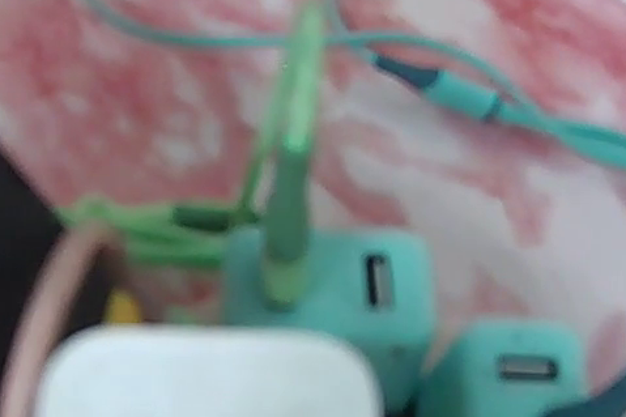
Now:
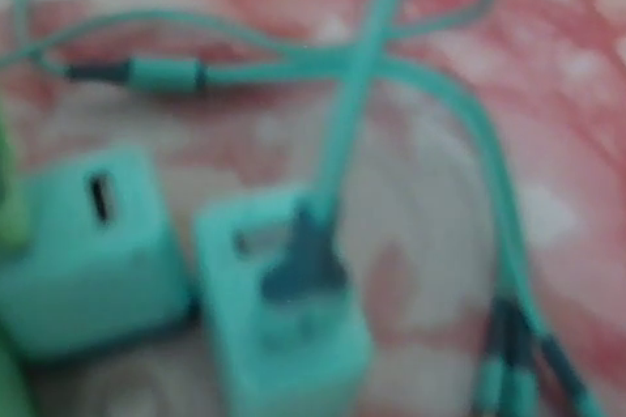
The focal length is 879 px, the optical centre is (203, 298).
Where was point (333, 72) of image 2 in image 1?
[602, 148]
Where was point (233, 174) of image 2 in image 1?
[501, 205]
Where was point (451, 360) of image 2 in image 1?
out of view
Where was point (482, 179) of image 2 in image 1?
out of view
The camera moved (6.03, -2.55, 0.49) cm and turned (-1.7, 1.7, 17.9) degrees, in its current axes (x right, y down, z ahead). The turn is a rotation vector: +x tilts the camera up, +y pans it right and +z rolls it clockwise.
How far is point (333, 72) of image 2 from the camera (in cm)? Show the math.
Match in image 1: (602, 148)
Lens distortion: too large to triangulate
Depth ≈ 25.2 cm
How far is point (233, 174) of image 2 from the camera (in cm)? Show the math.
Match in image 1: (501, 205)
Lens distortion: too large to triangulate
Depth ≈ 25.0 cm
